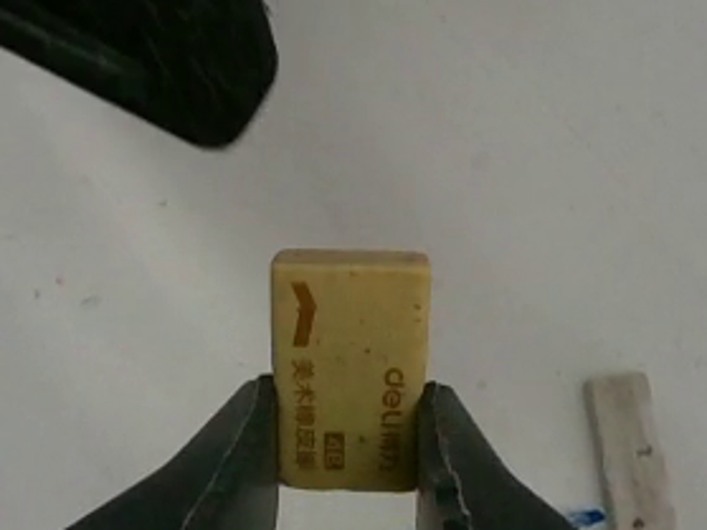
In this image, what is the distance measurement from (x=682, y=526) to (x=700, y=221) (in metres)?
0.117

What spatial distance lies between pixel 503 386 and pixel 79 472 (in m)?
0.144

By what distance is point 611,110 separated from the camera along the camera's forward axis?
394 mm

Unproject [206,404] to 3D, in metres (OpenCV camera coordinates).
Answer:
(-0.049, 0.047, 0.336)

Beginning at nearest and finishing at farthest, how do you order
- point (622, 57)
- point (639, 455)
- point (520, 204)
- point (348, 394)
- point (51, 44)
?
1. point (51, 44)
2. point (348, 394)
3. point (639, 455)
4. point (520, 204)
5. point (622, 57)

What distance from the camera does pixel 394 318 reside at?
134mm

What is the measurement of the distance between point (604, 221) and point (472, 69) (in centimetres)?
8.2

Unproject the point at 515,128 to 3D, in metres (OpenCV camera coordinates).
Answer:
(0.063, -0.053, 0.388)

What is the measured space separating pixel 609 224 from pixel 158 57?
0.293 metres

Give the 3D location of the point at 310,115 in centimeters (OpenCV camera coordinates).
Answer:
(-1.6, -5.7, 38.7)

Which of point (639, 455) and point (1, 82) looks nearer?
point (639, 455)

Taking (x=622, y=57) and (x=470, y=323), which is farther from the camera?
(x=622, y=57)

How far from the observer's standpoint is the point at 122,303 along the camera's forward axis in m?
0.350

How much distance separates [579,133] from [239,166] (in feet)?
0.434

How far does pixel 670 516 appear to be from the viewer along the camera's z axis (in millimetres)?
315

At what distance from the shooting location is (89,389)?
33.6cm

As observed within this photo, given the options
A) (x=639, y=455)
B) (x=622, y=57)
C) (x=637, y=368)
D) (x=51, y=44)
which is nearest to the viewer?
(x=51, y=44)

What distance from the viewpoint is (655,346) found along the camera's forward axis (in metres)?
0.351

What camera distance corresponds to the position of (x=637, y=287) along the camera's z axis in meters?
0.360

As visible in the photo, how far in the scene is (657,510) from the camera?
0.314 meters

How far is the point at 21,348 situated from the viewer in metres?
0.342

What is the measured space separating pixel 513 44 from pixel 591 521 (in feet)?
0.637

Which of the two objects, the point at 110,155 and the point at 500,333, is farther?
the point at 110,155
